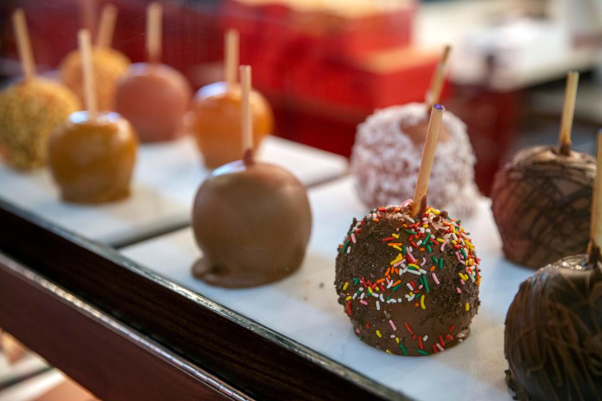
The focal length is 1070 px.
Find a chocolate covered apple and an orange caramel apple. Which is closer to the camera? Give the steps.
Chocolate covered apple: pixel (410, 272), depth ≈ 62.1 cm
Orange caramel apple: pixel (93, 157), depth ≈ 86.3 cm
Depths: 62.1 < 86.3
Answer: chocolate covered apple
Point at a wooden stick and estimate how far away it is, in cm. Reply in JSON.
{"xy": [427, 161], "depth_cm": 61.4}
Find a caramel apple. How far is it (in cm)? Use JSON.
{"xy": [249, 218], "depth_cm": 71.0}
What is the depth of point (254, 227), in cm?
71.1
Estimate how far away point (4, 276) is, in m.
0.779
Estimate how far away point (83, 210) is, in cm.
86.0
